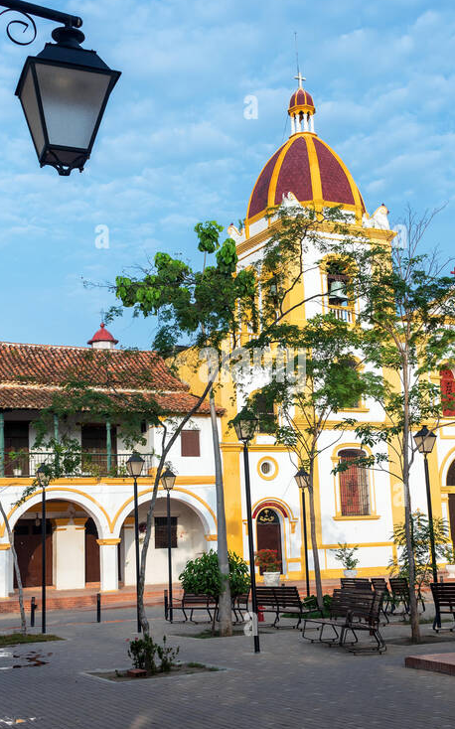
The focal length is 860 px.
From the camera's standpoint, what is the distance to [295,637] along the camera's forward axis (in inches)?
628

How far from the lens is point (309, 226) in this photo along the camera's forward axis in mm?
17584

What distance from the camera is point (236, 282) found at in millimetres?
16019

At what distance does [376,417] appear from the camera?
31.3 metres

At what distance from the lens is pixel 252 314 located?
1719 cm

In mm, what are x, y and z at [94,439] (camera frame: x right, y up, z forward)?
(-4584, -2614, 29839)

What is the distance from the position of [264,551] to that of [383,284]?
16.0m

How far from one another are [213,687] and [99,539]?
60.8ft

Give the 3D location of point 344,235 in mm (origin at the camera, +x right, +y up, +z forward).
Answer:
(3882, 4247, 28721)

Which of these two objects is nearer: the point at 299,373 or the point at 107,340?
the point at 299,373

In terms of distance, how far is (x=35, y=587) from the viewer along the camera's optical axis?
28.6 m

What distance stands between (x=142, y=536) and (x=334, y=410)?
13033 millimetres

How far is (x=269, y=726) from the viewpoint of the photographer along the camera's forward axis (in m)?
7.95

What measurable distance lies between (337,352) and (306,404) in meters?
1.59

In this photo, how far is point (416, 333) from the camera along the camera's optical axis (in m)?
15.2

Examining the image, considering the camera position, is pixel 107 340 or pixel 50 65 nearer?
pixel 50 65

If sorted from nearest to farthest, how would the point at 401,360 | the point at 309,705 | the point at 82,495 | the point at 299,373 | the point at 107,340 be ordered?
the point at 309,705 < the point at 401,360 < the point at 299,373 < the point at 82,495 < the point at 107,340

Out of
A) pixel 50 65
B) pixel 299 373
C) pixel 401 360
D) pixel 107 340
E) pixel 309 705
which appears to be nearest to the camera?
pixel 50 65

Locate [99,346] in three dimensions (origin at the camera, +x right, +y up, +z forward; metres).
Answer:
(-5.31, 0.74, 36.17)

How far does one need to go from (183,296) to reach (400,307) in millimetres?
3942

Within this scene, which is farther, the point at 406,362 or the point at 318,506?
the point at 318,506

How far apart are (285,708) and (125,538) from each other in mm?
22259

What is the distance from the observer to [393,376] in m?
30.6
